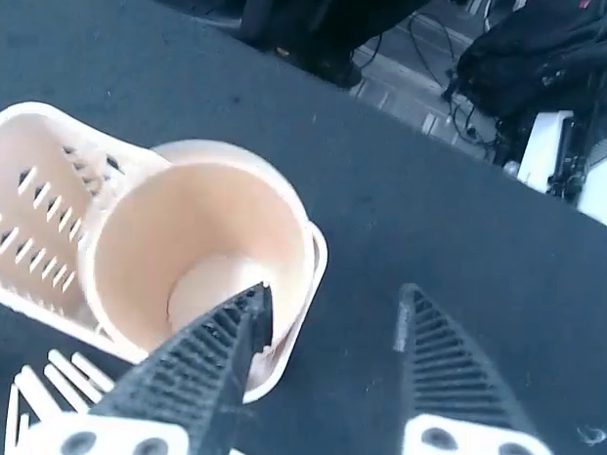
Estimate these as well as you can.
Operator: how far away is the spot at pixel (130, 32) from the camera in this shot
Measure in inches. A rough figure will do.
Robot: 15
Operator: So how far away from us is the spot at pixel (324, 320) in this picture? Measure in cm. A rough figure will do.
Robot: 32
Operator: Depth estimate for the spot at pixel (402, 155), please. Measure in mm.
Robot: 373
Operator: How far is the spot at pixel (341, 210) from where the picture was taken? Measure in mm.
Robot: 352
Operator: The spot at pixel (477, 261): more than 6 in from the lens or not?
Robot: yes
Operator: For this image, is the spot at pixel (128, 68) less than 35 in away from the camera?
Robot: yes
